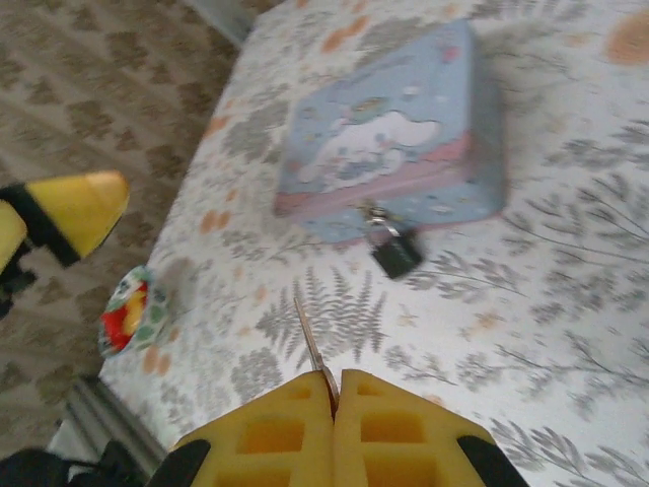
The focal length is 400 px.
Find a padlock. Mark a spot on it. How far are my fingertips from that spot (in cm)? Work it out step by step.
Where the fingertips would meet: pixel (332, 394), depth ≈ 9.3 cm
Padlock: pixel (398, 254), depth ≈ 30.2 cm
Ahead = object depth - fingertip depth = 30.2 - 9.3 = 20.9 cm
Right of the fingertips ≈ 5.3 cm
Down from the fingertips ≈ -2.7 cm
Straight-line distance = sqrt(ahead^2 + right^2 + down^2) = sqrt(20.9^2 + 5.3^2 + (-2.7)^2) = 21.7 cm
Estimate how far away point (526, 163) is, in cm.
28.6
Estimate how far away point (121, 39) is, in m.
0.68
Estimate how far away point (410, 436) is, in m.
0.07
